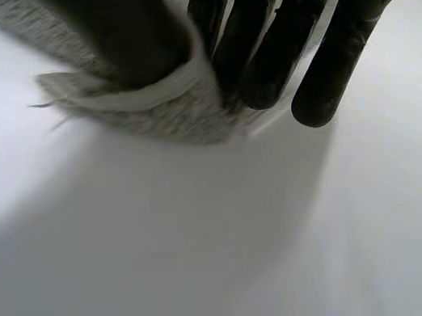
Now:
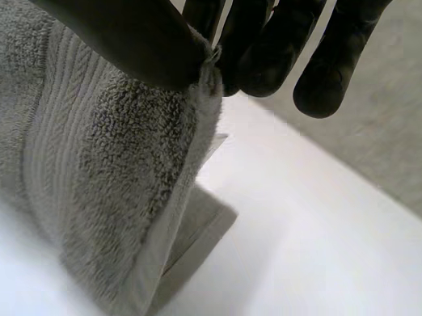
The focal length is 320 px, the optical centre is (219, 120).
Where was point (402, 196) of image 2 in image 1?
out of view
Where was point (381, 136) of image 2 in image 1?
out of view
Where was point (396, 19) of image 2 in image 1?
out of view
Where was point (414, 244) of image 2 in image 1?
out of view
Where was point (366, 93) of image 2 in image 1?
out of view
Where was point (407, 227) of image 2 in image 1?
out of view
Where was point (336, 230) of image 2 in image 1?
out of view
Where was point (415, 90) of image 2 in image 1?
out of view
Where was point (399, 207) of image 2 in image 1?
out of view
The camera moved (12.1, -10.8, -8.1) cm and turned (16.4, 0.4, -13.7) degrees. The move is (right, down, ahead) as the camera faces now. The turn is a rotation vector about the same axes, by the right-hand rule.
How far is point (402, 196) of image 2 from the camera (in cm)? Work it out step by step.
Match in image 1: out of view, so can't triangulate
Estimated depth ≈ 64.5 cm
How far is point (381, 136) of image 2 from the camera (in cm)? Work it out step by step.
Match in image 1: out of view, so can't triangulate
Estimated depth ≈ 63.5 cm
